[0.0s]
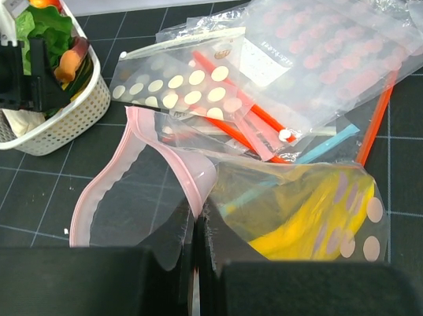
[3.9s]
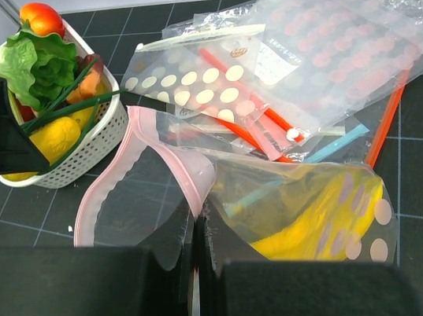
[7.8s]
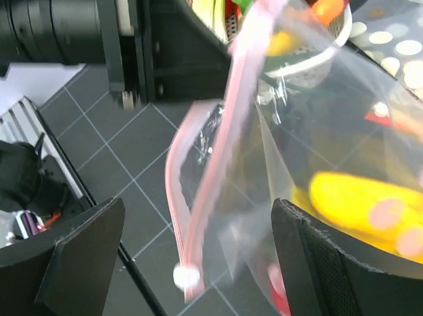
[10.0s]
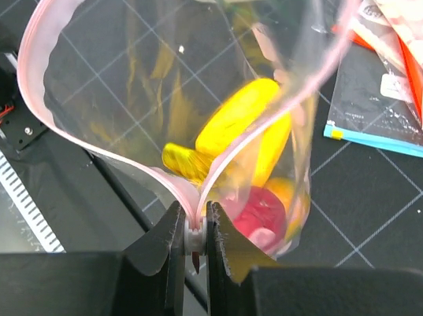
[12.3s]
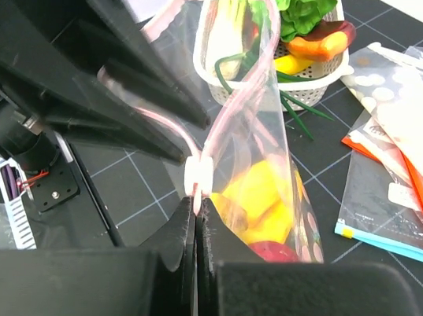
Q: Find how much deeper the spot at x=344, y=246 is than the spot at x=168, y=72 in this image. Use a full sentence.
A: Measured from the camera, the spot at x=344, y=246 sits behind the spot at x=168, y=72 by 9.3 inches.
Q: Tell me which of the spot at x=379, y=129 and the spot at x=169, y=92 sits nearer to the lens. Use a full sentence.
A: Of the spot at x=379, y=129 and the spot at x=169, y=92, nearest the camera position is the spot at x=169, y=92.
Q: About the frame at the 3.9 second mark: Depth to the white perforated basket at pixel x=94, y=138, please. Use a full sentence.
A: From the lens, the white perforated basket at pixel x=94, y=138 is about 18.1 inches away.
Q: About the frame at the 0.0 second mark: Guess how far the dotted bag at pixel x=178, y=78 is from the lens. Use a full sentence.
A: The dotted bag at pixel x=178, y=78 has a depth from the camera of 21.3 inches.
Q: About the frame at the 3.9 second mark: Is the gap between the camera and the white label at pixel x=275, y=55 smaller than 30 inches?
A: yes
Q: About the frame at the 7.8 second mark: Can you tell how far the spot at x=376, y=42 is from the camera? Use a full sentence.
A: The camera sees the spot at x=376, y=42 at a depth of 17.3 inches.
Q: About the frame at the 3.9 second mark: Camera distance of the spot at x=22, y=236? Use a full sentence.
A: The camera sees the spot at x=22, y=236 at a depth of 19.8 inches.
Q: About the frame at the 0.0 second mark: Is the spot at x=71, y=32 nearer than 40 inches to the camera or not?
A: yes
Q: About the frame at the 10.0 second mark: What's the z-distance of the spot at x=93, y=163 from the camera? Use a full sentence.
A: Seen from the camera, the spot at x=93, y=163 lies at a depth of 17.0 inches.
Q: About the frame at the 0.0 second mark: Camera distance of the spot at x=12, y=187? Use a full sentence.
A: Looking through the camera, the spot at x=12, y=187 is about 22.0 inches away.
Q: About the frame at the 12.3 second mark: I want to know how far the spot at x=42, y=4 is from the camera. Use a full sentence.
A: Along the camera's viewing axis, the spot at x=42, y=4 is 5.6 inches out.
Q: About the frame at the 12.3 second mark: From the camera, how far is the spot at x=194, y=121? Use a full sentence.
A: The depth of the spot at x=194, y=121 is 7.1 inches.
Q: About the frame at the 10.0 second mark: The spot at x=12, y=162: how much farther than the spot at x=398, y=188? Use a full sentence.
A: The difference in camera distance, the spot at x=12, y=162 minus the spot at x=398, y=188, is 2.3 inches.
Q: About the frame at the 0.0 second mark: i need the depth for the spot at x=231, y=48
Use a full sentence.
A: The spot at x=231, y=48 has a depth from the camera of 20.7 inches.
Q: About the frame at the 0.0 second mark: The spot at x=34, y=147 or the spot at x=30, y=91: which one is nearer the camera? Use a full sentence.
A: Weighing the spot at x=34, y=147 against the spot at x=30, y=91 for camera distance, the nearer is the spot at x=30, y=91.
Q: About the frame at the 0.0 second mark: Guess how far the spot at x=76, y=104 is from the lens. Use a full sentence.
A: From where the picture was taken, the spot at x=76, y=104 is about 19.3 inches away.
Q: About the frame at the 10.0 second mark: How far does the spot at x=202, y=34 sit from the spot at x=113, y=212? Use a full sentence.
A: A straight line from the spot at x=113, y=212 to the spot at x=202, y=34 would be 10.8 inches long.
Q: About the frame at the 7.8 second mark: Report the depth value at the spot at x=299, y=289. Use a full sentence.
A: The range from the camera to the spot at x=299, y=289 is 4.2 inches.
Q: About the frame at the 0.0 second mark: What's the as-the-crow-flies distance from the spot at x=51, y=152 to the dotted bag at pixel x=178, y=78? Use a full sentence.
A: A string stretched from the spot at x=51, y=152 to the dotted bag at pixel x=178, y=78 would measure 10.6 inches.
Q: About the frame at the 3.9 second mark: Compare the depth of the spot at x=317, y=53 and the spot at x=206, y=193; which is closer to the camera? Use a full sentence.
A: Between the spot at x=317, y=53 and the spot at x=206, y=193, the lens is nearest to the spot at x=206, y=193.
